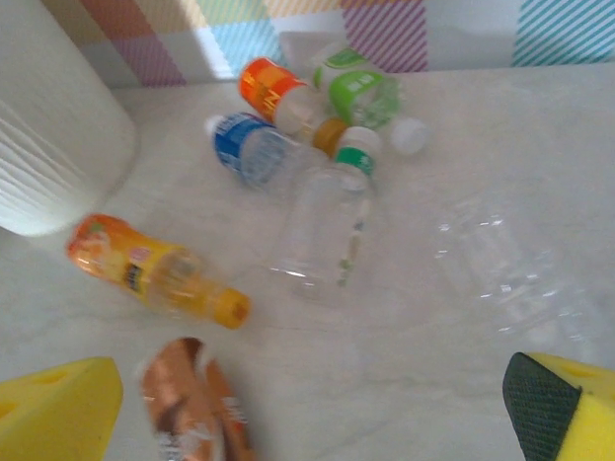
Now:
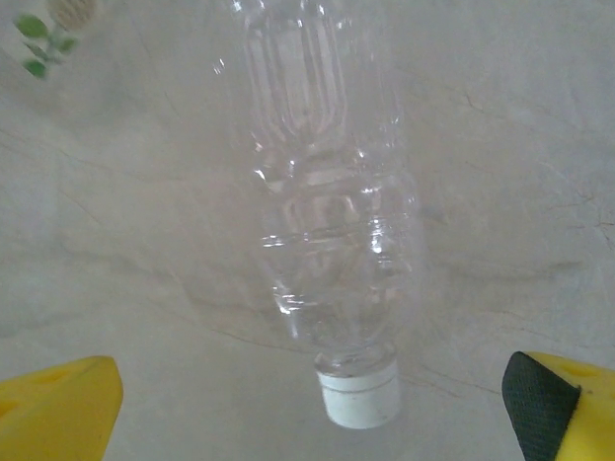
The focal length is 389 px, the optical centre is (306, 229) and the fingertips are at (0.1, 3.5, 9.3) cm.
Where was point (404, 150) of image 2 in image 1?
[559, 267]
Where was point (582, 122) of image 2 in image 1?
out of view
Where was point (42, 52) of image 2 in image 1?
[345, 274]
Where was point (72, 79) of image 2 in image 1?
[350, 284]
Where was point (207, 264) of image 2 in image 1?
[461, 370]
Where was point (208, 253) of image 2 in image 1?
[461, 360]
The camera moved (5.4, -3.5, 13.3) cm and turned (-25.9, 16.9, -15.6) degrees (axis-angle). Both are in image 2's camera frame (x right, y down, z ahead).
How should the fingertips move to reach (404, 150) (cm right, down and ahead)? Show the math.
In image 1: (559, 267)
Lens distortion: small, but the shift is too small to rely on once the turn is undone
Depth ≈ 18.7 cm
Right of the camera = (x − centre x) × depth ÷ focal length = (404 − 306) × 18.7 ÷ 389 = 4.7 cm
Down from the camera = (y − centre y) × depth ÷ focal length = (150 − 229) × 18.7 ÷ 389 = -3.8 cm
Offset = (right, down, depth) − fingertips = (4.7, -3.8, 18.7) − (0.1, 3.5, 9.3) = (4.6, -7.3, 9.4) cm
Would closing now pinch that exact spot? no
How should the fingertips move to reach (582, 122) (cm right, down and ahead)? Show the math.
In image 1: out of view, so can't triangulate
Depth ≈ 19.4 cm
Right of the camera ≈ 14.0 cm
Down from the camera ≈ -5.4 cm
Offset = (right, down, depth) − fingertips = (14.0, -5.4, 19.4) − (0.1, 3.5, 9.3) = (13.9, -8.9, 10.1) cm
Would closing now pinch that exact spot? no
